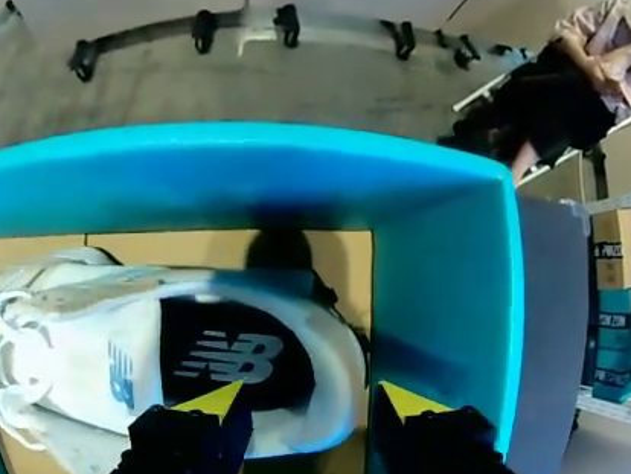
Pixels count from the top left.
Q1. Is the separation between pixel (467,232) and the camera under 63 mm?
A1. Nope

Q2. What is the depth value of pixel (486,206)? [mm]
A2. Approximately 112 mm

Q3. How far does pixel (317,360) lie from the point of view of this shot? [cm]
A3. Approximately 10 cm

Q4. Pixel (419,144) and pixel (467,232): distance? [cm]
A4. Approximately 5 cm

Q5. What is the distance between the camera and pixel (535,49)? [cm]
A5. Approximately 128 cm

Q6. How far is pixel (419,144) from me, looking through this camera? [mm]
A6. Approximately 98 mm

